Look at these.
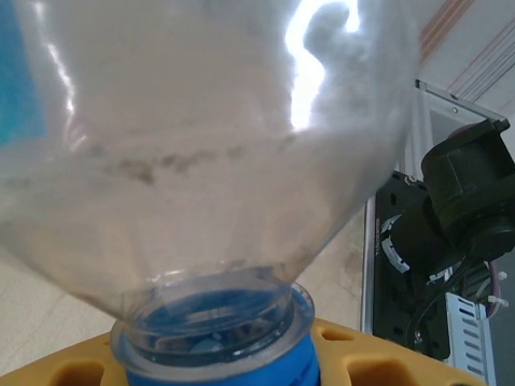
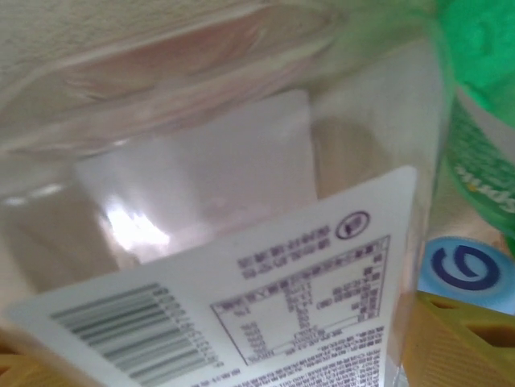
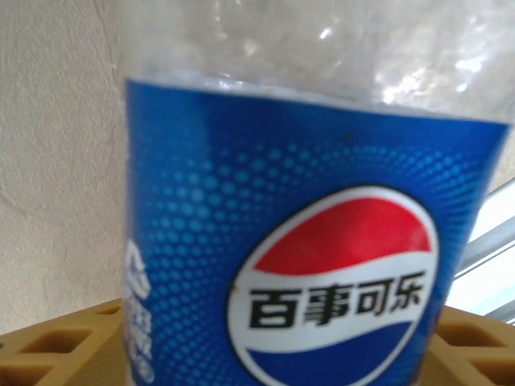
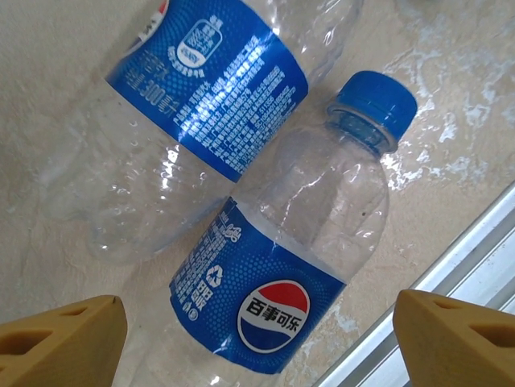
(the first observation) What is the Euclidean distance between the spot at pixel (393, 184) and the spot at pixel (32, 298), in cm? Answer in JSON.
{"answer_cm": 37.3}
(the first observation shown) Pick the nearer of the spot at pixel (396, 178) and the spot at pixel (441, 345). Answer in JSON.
{"answer": "spot at pixel (441, 345)"}
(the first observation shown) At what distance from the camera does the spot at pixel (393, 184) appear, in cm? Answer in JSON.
{"answer_cm": 47.6}
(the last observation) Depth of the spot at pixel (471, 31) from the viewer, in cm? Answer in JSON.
{"answer_cm": 14.7}
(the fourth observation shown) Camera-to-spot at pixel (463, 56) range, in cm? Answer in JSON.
{"answer_cm": 14.9}
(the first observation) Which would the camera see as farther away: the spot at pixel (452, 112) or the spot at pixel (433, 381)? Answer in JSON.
{"answer": "spot at pixel (452, 112)"}
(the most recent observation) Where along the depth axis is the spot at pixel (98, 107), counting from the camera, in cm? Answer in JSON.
{"answer_cm": 9.2}
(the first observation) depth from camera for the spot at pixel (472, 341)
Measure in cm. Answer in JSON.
{"answer_cm": 40.6}
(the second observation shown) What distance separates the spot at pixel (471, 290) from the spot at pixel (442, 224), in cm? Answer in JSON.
{"answer_cm": 3.2}
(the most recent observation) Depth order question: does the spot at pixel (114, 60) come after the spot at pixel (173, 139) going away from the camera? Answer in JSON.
{"answer": true}
